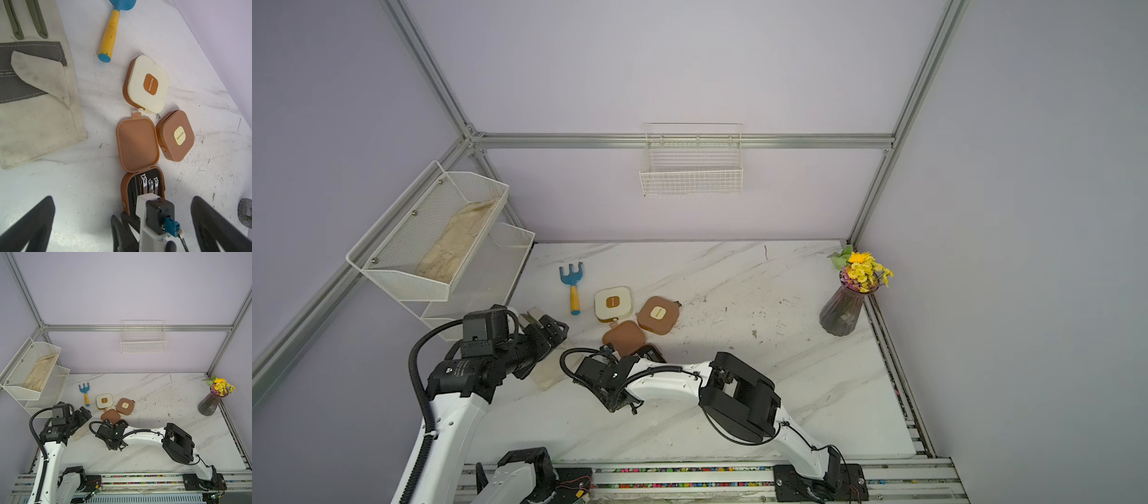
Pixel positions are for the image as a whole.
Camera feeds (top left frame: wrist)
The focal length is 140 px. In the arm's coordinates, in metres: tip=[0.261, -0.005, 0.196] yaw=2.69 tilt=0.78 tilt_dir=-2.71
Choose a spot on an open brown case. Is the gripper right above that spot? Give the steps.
Open brown case: at (136, 145)
Going straight down, the gripper lands at: (69, 165)
Error right in the image ≈ 0.143 m
Error up in the image ≈ 0.030 m
Image right, in the arm's axes = (cos(yaw), sin(yaw)) = (cos(2.69), sin(2.69)) = (-0.900, 0.436)
Image up, in the arm's axes = (-sin(yaw), cos(yaw)) = (-0.436, -0.900)
Move = error right · image right + error up · image up = 0.143 · (-0.900, 0.436) + 0.030 · (-0.436, -0.900) = (-0.142, 0.035) m
New position = tip + move = (0.261, -0.005) + (-0.142, 0.035) = (0.119, 0.030) m
Distance to move = √((-0.142)² + 0.035²) = 0.146 m
Lined up (within 0.02 m)? 0.146 ≥ 0.02, so no
